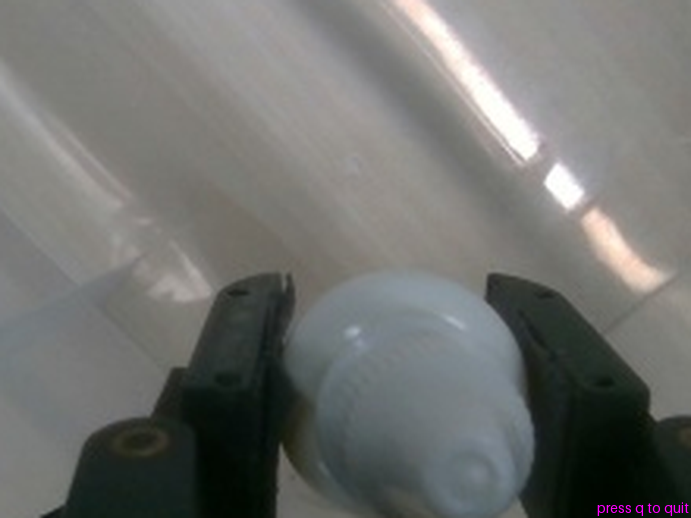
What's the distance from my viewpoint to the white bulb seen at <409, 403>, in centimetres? 7.3
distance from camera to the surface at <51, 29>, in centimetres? 15.5
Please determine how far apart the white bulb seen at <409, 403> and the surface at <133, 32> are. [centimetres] 12.0
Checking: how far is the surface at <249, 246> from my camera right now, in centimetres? 16.7
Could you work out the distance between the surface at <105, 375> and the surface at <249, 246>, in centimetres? 5.0
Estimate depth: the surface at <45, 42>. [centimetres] 15.5
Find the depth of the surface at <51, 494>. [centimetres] 17.6
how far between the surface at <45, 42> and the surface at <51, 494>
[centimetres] 11.5
